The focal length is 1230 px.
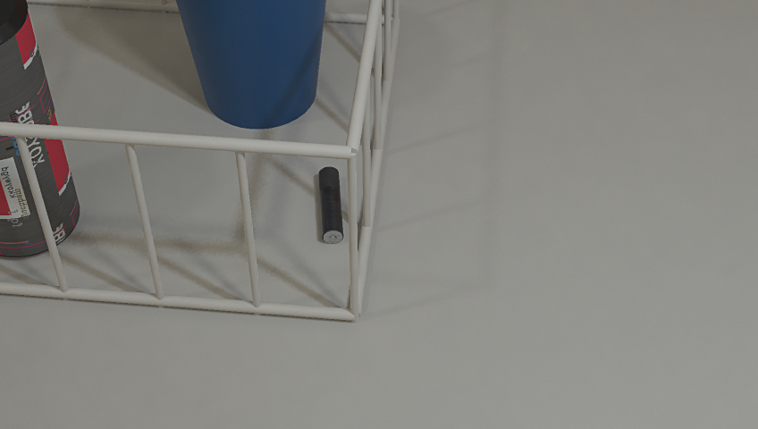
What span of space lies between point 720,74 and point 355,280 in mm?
270

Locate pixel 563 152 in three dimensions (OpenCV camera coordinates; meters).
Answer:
(0.097, -0.033, 0.651)

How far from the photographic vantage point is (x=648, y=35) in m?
0.716

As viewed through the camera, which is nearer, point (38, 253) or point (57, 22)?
point (38, 253)

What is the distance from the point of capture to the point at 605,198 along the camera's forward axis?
2.060 feet

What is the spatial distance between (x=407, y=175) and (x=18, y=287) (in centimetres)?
20.1

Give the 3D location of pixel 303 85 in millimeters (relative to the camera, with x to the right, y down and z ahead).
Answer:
(-40, -68, 651)

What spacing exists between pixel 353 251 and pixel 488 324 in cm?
8.0

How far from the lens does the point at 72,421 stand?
1.762 ft

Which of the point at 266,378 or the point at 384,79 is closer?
the point at 266,378

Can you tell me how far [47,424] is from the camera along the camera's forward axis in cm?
53.6

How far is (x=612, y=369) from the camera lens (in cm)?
55.6

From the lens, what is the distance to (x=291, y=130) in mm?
662

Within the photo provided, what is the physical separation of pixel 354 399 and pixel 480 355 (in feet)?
0.203

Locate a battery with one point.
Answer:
(331, 205)

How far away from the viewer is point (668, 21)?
0.725 meters

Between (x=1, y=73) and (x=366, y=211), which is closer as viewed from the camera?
(x=1, y=73)

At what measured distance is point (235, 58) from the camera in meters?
0.618
